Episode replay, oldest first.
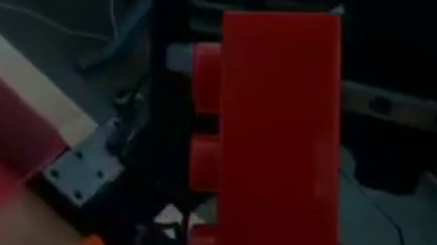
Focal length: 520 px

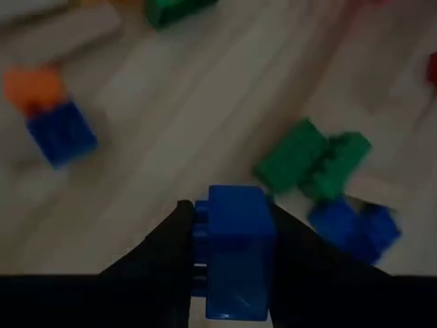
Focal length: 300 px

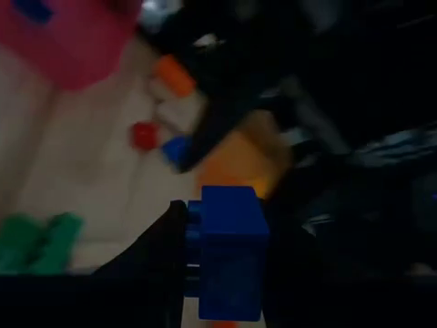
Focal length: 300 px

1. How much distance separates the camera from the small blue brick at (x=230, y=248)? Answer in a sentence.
The distance between the lens and the small blue brick at (x=230, y=248) is 81 millimetres.
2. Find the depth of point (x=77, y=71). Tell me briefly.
The camera sees point (x=77, y=71) at a depth of 312 millimetres.
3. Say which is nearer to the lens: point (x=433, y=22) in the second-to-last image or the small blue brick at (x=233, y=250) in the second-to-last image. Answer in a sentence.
Of the two, point (x=433, y=22) in the second-to-last image and the small blue brick at (x=233, y=250) in the second-to-last image, the one nearest the camera is the small blue brick at (x=233, y=250) in the second-to-last image.
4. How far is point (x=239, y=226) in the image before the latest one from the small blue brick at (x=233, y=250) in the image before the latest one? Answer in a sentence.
The segment joining point (x=239, y=226) in the image before the latest one and the small blue brick at (x=233, y=250) in the image before the latest one has a length of 7 millimetres.
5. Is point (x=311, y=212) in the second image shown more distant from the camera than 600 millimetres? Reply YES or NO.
NO
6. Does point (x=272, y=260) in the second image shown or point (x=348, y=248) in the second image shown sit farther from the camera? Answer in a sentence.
From the camera's viewpoint, the farther of point (x=272, y=260) in the second image shown and point (x=348, y=248) in the second image shown is point (x=348, y=248) in the second image shown.
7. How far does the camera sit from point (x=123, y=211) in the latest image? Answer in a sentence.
In camera coordinates, point (x=123, y=211) in the latest image has a depth of 352 millimetres.
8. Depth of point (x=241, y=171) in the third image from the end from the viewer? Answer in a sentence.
Point (x=241, y=171) in the third image from the end has a depth from the camera of 83 millimetres.
